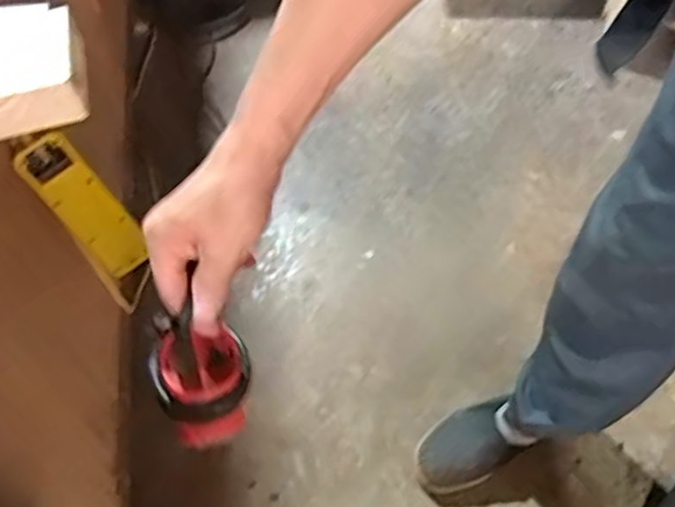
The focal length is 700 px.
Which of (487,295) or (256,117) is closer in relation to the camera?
(256,117)

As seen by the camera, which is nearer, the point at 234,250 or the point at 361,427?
the point at 234,250

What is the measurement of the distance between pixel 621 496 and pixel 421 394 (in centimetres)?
33.1

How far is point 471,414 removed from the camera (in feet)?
3.618

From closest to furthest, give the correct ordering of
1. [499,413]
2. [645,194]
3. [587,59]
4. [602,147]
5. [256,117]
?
[256,117] → [645,194] → [499,413] → [602,147] → [587,59]

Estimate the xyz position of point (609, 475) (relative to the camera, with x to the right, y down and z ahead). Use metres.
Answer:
(0.408, 0.335, 1.072)

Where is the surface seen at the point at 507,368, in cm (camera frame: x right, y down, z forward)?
(28.9, 19.6, 120.8)

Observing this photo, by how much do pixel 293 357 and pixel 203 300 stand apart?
0.785m

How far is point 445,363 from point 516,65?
0.824m

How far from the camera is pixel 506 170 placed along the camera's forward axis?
57.23 inches

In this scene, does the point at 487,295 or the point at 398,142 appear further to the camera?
the point at 398,142

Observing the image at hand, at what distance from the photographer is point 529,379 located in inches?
41.05

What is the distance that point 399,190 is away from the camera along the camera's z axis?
1.452m

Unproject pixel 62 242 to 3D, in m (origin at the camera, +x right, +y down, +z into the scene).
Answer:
(-0.338, -0.013, 0.848)

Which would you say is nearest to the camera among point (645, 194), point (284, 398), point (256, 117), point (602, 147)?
point (256, 117)

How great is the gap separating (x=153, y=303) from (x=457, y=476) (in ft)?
1.937

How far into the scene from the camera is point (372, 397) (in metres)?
1.175

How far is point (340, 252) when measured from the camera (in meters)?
1.364

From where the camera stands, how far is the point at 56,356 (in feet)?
2.785

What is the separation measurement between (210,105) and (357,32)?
120.4cm

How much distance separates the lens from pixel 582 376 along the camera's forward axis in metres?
0.903

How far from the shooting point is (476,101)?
62.88 inches

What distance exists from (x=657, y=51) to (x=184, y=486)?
150.7cm
